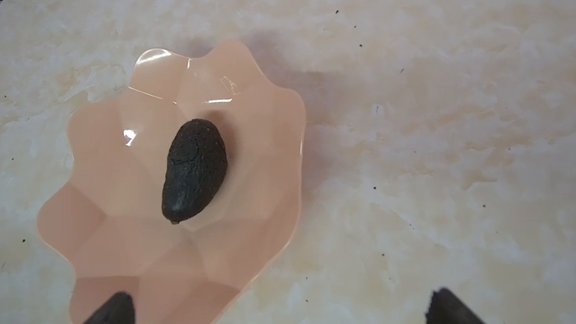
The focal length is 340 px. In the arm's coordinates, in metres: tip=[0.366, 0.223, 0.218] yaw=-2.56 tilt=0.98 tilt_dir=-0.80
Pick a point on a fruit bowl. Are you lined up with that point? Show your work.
Fruit bowl: pixel (186, 266)
Where the gripper would land if lowered vertically: (343, 306)
Gap right in the image ≈ -0.132 m
Gap up in the image ≈ 0.030 m
Image right, in the arm's axes = (cos(yaw), sin(yaw)) = (cos(-2.56), sin(-2.56)) = (-0.836, -0.549)
Image up, in the arm's axes = (-sin(yaw), cos(yaw)) = (0.549, -0.836)
Move = gap right × image right + gap up × image up = -0.132 × (-0.836, -0.549) + 0.030 × (0.549, -0.836) = (0.127, 0.047) m
Target = tip + move = (0.366, 0.223) + (0.127, 0.047) = (0.493, 0.270) m
Distance to move = √(0.127² + 0.047²) = 0.135 m
Lined up (within 0.02 m)? 0.135 ≥ 0.02, so no
